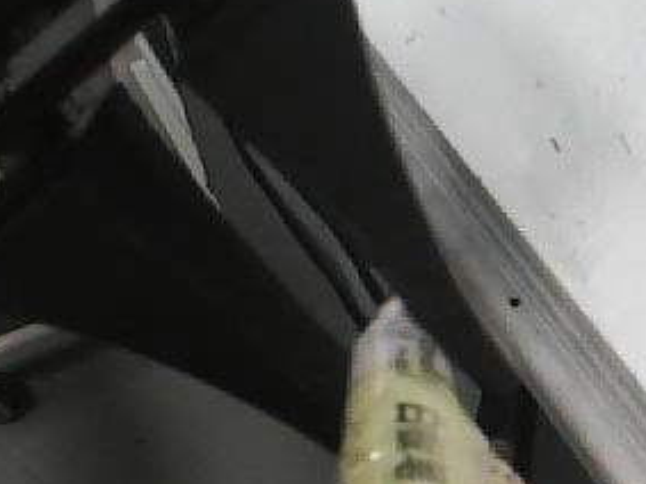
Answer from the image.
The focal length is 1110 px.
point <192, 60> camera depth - 0.141 metres
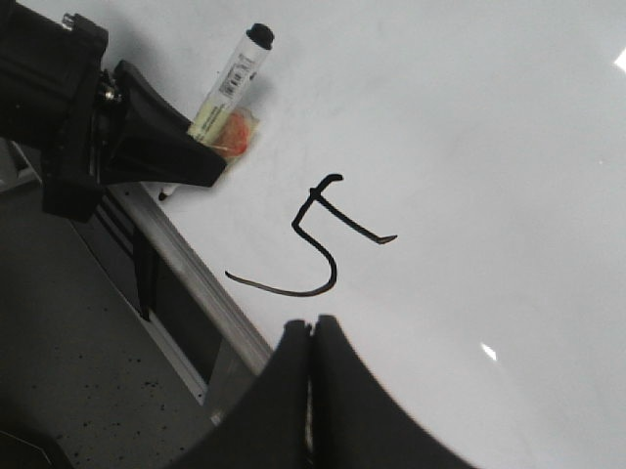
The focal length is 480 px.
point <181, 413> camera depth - 1.060 metres
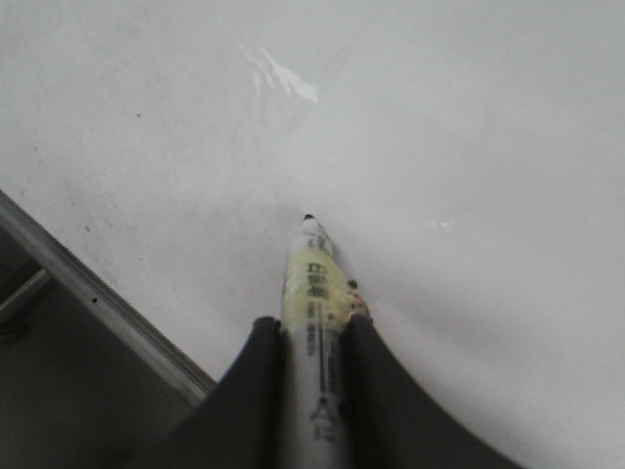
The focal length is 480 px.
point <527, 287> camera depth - 0.161 metres
